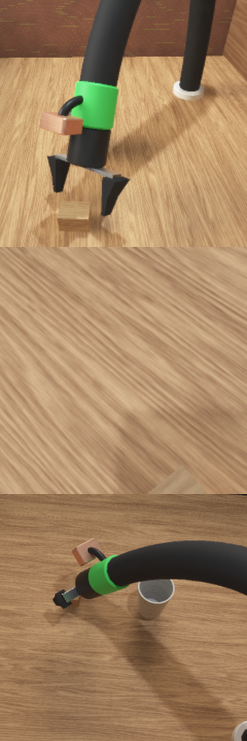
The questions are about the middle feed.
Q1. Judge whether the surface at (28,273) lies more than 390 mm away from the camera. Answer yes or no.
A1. no

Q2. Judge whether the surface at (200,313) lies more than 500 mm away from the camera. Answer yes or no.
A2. no

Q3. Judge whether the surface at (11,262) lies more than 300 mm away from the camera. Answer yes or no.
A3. no

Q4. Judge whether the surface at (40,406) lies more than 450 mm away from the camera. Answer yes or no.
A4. no

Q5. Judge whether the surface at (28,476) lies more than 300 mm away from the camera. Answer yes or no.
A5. no

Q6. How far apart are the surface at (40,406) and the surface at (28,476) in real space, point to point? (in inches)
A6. 1.2 in

